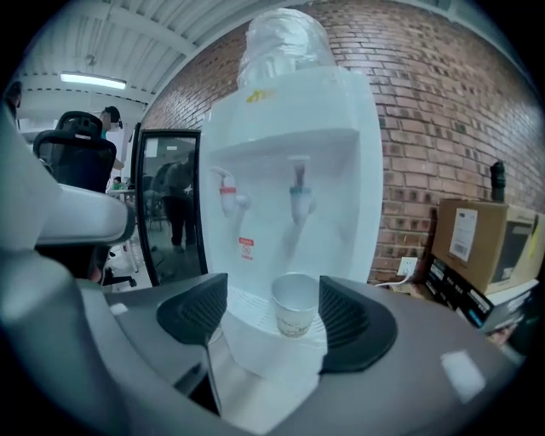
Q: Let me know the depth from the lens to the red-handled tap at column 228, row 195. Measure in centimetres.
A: I'd estimate 17.4 centimetres.
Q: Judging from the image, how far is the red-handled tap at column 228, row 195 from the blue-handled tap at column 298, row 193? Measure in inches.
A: They're about 3.9 inches apart.
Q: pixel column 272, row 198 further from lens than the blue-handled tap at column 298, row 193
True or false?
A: true
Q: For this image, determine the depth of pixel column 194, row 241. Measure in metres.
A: 0.680 metres.
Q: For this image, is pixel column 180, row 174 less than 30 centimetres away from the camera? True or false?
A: false
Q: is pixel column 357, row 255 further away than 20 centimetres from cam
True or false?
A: false
